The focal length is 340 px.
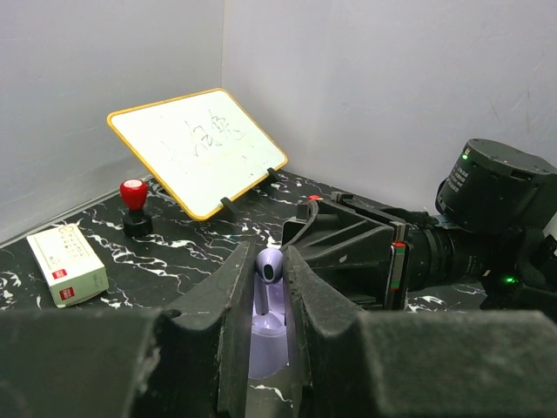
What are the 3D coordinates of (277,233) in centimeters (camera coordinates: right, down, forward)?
(0.8, 3.5, 53.0)

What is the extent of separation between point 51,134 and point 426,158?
0.62 meters

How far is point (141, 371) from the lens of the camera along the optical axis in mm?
32

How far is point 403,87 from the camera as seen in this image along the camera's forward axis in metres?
0.59

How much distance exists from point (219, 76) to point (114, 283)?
1.774 feet

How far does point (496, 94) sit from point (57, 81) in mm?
657

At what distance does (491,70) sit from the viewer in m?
0.52

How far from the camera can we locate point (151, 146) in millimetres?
510

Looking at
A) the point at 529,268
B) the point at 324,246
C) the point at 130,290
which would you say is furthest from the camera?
the point at 130,290

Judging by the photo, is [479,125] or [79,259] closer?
[79,259]

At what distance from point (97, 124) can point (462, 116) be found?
0.60 m

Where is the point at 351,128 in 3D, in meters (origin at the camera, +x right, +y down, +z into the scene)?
(0.155, -0.163, 0.669)

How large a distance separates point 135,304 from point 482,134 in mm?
585

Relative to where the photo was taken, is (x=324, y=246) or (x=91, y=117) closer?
(x=324, y=246)

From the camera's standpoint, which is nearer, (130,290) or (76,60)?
(130,290)

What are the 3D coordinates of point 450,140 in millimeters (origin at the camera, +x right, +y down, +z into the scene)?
(311, -123, 591)

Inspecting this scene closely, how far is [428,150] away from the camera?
0.62 m

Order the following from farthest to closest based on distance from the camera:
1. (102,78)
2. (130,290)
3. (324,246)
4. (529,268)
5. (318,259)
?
(102,78) > (130,290) > (529,268) > (324,246) > (318,259)

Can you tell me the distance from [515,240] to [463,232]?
0.116 ft

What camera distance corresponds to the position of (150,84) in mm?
612

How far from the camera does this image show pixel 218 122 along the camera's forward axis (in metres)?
0.64

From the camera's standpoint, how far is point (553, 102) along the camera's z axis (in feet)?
1.65

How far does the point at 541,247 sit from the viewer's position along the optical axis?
247mm
